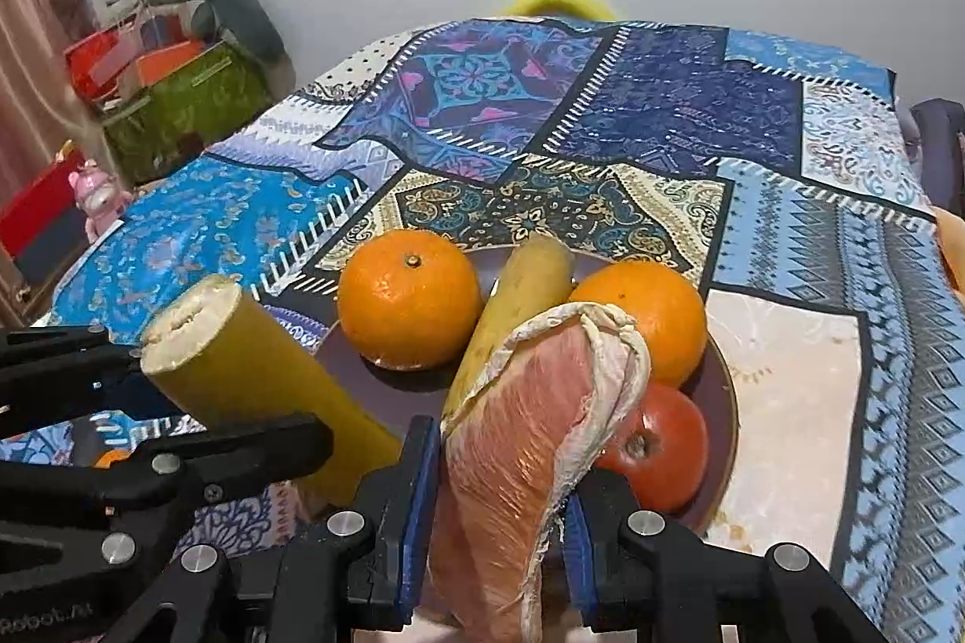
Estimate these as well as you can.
- closer to camera (the small orange at (409,296) vs the green bag at (213,94)): the small orange
- width of the small orange at (409,296): 6.5 cm
- sensor-to-dark brown plate at (395,398) distance: 22.3 cm
- distance the dark brown plate at (395,398) to the small orange at (409,296): 5.3 cm
